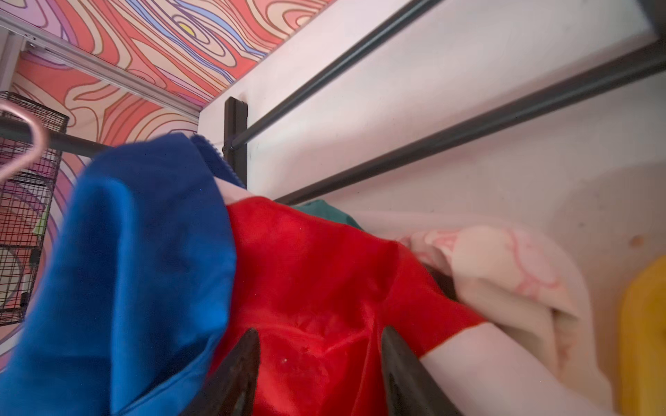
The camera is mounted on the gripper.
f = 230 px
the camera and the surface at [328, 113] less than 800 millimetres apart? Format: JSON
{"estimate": true}

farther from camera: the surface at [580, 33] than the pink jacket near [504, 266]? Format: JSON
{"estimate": true}

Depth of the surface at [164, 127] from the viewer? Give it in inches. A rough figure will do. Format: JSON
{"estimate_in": 28}

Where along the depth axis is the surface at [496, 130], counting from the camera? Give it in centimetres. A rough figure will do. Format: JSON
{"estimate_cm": 20}

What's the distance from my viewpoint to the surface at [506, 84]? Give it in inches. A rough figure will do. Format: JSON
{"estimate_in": 9}

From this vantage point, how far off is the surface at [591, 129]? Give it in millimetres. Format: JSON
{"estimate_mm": 181}

